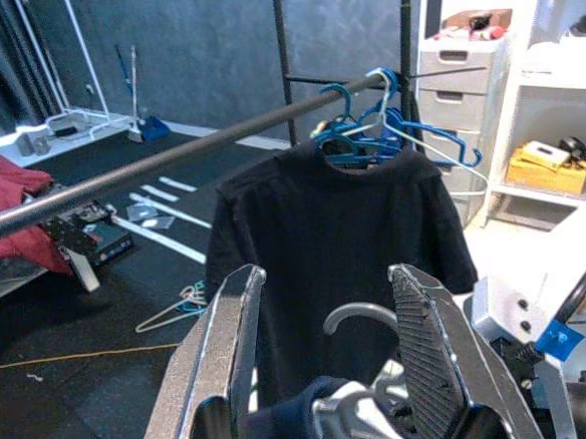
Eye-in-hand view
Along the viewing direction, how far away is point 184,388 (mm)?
69 millimeters
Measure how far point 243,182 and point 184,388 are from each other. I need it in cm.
57.9 centimeters
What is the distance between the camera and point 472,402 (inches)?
2.6 inches
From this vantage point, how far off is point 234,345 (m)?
0.076 meters
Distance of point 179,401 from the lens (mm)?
68 millimeters
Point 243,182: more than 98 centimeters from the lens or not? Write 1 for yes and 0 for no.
0
